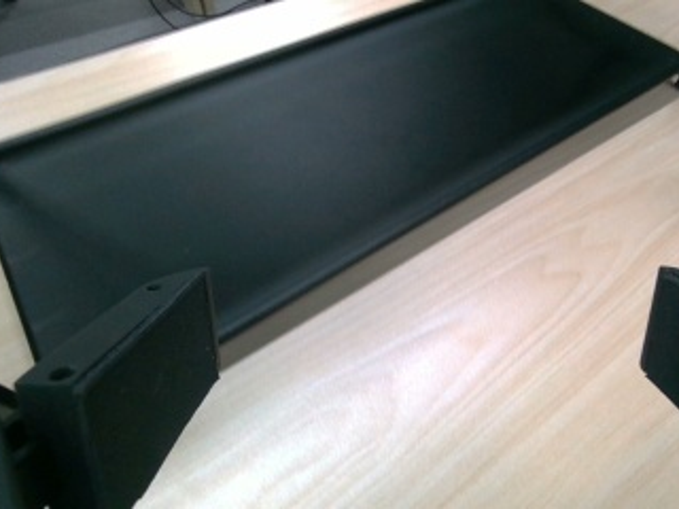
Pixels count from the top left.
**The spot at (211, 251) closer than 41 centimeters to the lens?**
yes

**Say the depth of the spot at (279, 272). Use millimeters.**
253 millimeters

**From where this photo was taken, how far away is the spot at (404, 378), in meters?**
0.220 meters

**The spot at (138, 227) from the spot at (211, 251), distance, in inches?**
1.8 inches

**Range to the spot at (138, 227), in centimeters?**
27.2 centimeters

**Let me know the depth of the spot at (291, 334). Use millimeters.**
236 millimeters

